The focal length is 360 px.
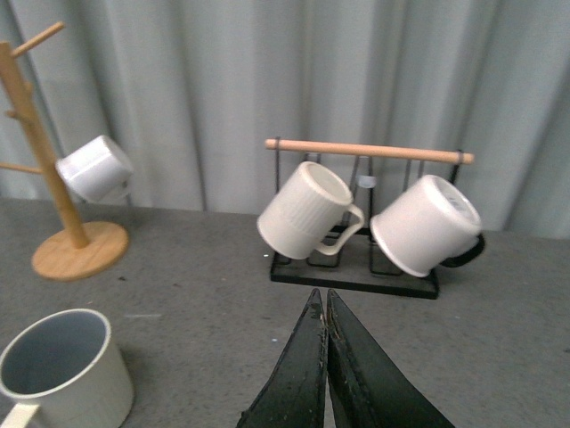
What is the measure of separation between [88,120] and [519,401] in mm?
664

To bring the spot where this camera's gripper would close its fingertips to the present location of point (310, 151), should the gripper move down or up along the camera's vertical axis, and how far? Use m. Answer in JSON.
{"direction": "up", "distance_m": 0.107}

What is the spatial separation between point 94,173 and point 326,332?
0.459 meters

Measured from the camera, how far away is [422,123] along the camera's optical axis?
52.9 centimetres

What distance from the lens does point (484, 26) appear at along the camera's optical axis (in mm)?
463

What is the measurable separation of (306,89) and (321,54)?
5.2 cm

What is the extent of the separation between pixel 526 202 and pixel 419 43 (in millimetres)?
332

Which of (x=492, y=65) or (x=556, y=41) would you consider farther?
(x=492, y=65)

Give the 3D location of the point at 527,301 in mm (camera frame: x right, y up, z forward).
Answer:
(317, -109, 461)

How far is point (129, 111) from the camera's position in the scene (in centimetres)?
53.4

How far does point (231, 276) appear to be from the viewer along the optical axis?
49.6 cm

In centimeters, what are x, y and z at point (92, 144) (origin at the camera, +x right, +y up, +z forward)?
(-25.4, 9.8, 46.2)

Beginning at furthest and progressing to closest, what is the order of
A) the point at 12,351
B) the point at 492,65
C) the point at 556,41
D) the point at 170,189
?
the point at 170,189, the point at 492,65, the point at 556,41, the point at 12,351

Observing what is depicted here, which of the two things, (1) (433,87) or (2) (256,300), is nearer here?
(2) (256,300)

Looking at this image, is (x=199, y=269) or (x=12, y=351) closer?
(x=12, y=351)

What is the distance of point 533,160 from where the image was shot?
1.780ft

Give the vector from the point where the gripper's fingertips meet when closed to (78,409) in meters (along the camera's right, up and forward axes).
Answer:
(-0.169, -0.126, 0.172)

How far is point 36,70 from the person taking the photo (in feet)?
1.643

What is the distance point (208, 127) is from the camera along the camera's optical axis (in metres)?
0.563

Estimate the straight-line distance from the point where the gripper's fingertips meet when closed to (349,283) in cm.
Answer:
38.3

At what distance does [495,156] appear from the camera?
21.59 inches

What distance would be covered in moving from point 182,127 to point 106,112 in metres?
0.131

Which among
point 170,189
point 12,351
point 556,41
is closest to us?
point 12,351

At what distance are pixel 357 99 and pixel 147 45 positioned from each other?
0.979 feet

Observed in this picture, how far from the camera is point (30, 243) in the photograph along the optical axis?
1.824ft

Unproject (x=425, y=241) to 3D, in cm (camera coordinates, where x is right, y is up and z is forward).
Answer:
(15.2, -2.5, 38.5)

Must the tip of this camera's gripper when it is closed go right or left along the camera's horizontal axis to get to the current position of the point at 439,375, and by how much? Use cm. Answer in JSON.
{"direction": "right", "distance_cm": 15.4}
